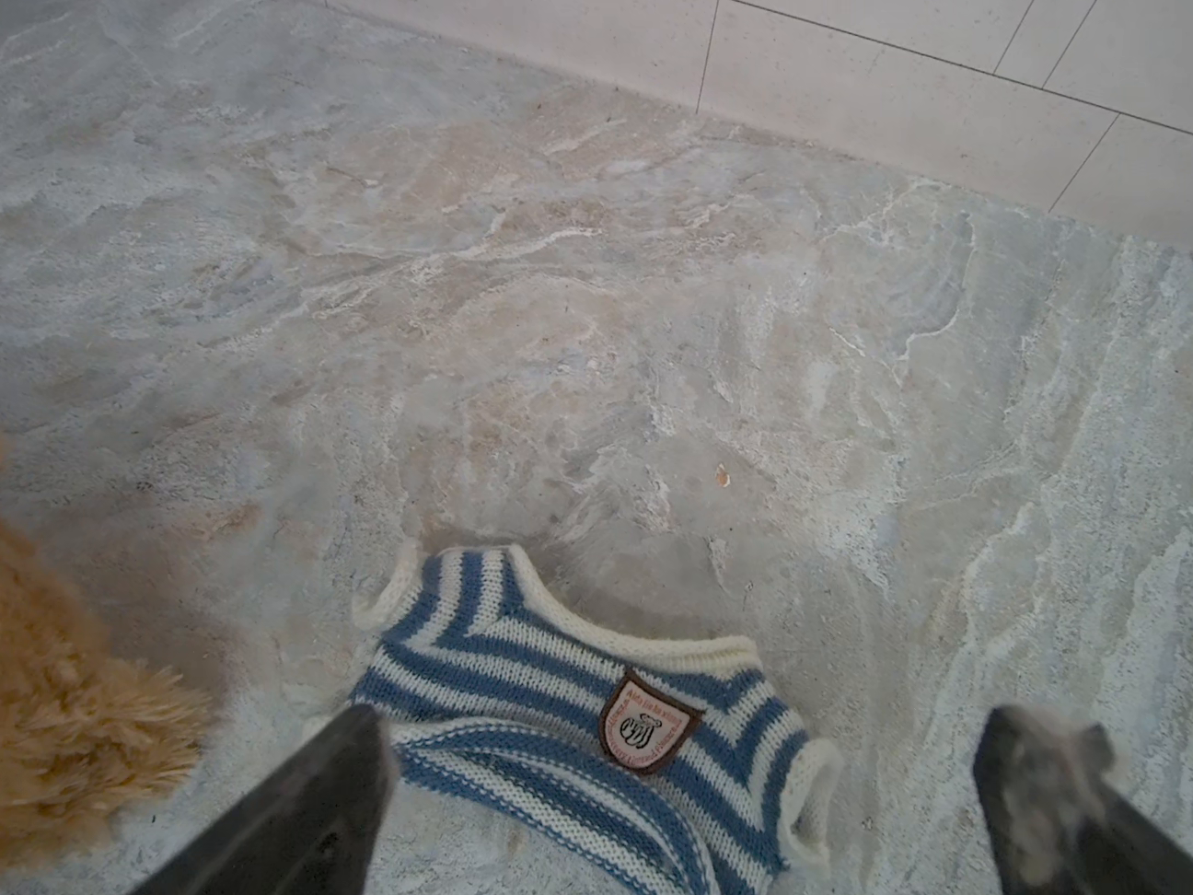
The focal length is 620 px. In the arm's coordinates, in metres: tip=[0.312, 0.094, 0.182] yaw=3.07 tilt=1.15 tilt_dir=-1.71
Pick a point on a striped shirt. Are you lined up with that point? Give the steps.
Striped shirt: at (527, 682)
Where the gripper would land if lowered straight down: (600, 851)
Offset right in the image: about -0.033 m
Offset up in the image: about 0.050 m
Image right, in the arm's axes = (cos(yaw), sin(yaw)) = (cos(3.07), sin(3.07)) = (-0.997, 0.072)
Image up, in the arm's axes = (-sin(yaw), cos(yaw)) = (-0.072, -0.997)
Move = offset right * image right + offset up * image up = -0.033 * (-0.997, 0.072) + 0.050 * (-0.072, -0.997) = (0.029, -0.052) m
New position = tip + move = (0.312, 0.094) + (0.029, -0.052) = (0.341, 0.042) m
Length of the move = sqrt(0.029^2 + (-0.052)^2) = 0.060 m
Lined up (within 0.02 m)? 0.060 >= 0.02, so no
